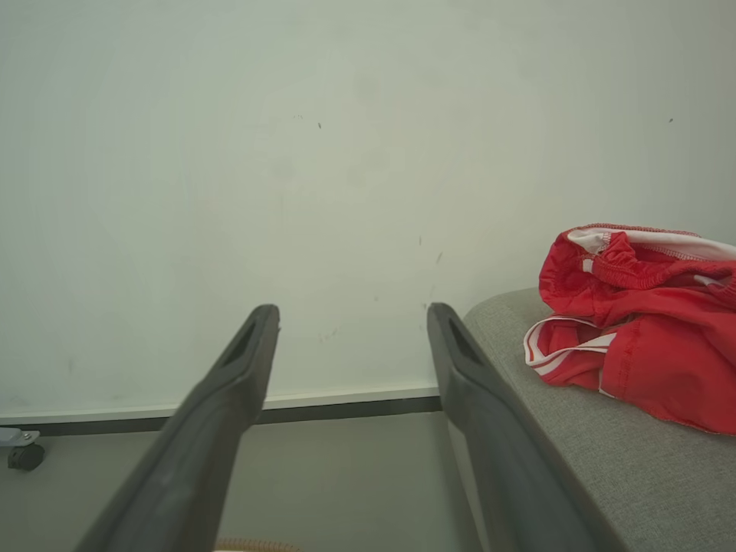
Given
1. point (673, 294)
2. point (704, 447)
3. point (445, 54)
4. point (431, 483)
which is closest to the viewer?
point (704, 447)

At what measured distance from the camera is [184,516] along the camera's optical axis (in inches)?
2.25

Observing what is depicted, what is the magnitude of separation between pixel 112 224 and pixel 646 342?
0.771 metres

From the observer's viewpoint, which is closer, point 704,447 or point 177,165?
point 704,447

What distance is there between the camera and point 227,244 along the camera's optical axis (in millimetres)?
666

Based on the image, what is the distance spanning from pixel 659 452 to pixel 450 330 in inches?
10.60

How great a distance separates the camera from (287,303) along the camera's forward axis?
699mm

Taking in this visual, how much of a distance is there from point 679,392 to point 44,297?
3.156 feet

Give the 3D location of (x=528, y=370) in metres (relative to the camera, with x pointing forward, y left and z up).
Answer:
(0.382, -0.165, -0.097)

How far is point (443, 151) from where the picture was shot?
23.72 inches

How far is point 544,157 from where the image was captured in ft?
1.966

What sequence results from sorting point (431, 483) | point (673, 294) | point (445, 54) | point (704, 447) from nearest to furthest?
point (704, 447) → point (673, 294) → point (445, 54) → point (431, 483)

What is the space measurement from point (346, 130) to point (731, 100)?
1.875ft

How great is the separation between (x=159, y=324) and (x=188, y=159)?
1.062ft

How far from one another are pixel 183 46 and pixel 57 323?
22.71 inches

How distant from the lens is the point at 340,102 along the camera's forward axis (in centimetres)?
58.3

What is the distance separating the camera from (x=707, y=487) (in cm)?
22.5

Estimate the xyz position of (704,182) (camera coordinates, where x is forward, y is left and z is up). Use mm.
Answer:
(598, -537, 150)

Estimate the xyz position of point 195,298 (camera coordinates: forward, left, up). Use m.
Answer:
(0.704, 0.324, -0.042)

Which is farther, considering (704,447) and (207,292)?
(207,292)

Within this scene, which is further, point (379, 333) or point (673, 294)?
point (379, 333)

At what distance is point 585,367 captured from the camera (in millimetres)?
324

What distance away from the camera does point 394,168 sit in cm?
61.5
